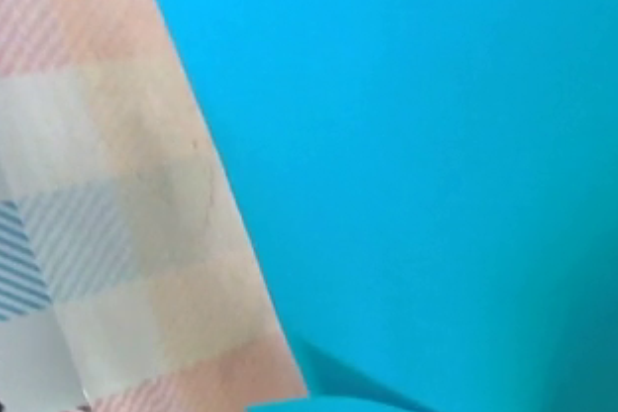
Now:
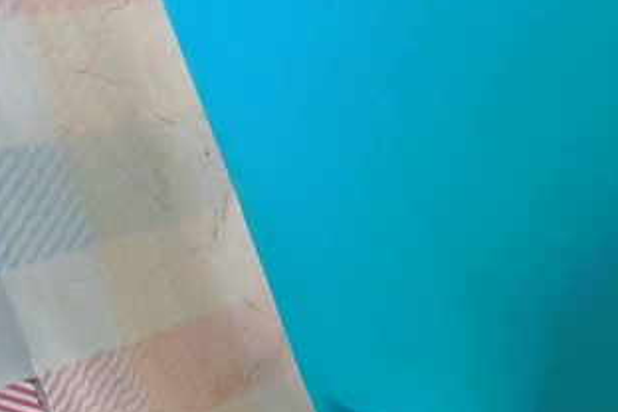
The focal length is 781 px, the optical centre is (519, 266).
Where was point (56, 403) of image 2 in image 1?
out of view
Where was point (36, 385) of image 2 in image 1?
out of view
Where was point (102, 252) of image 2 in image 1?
[141, 281]
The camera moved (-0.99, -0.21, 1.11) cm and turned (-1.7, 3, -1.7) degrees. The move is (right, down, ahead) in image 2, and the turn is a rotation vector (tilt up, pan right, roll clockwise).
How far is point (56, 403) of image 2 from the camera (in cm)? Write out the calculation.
Match in image 1: out of view, so can't triangulate
Depth by eye: about 49.2 cm
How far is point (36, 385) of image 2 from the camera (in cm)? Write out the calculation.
Match in image 1: out of view, so can't triangulate
Depth by eye: about 59.3 cm
